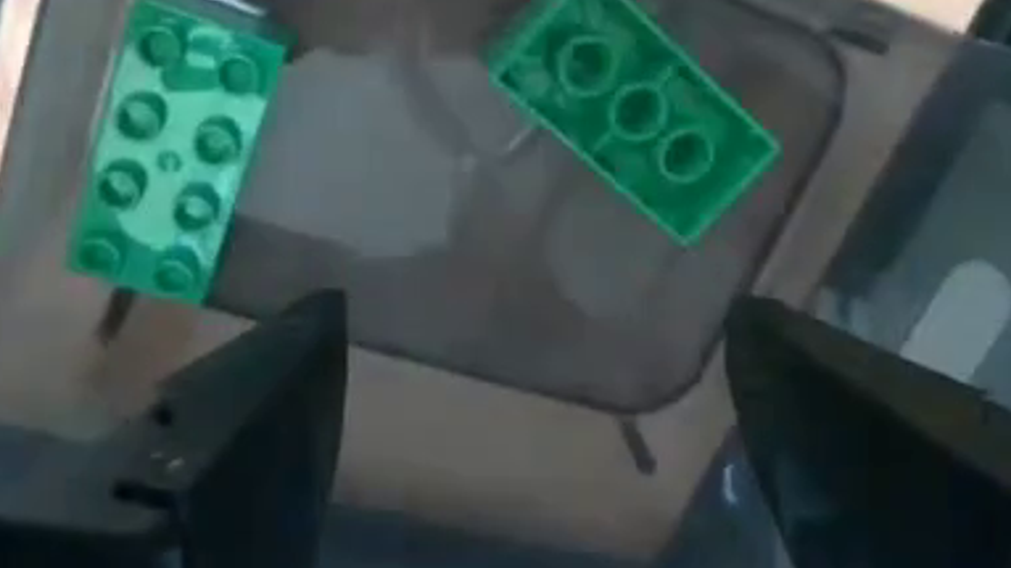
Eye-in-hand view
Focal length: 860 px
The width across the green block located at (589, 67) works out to 0.033 meters.
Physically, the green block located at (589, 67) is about 0.068 meters in length.
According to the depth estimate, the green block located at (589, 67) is 0.191 meters from the camera.
